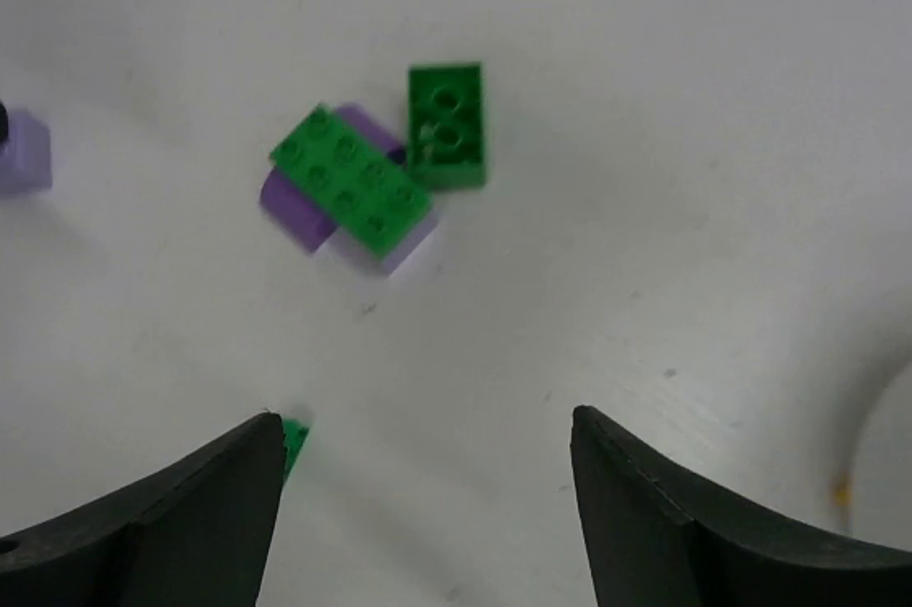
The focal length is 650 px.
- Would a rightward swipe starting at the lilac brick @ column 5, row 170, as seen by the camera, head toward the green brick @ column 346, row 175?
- yes
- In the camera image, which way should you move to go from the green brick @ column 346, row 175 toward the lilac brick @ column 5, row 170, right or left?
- left
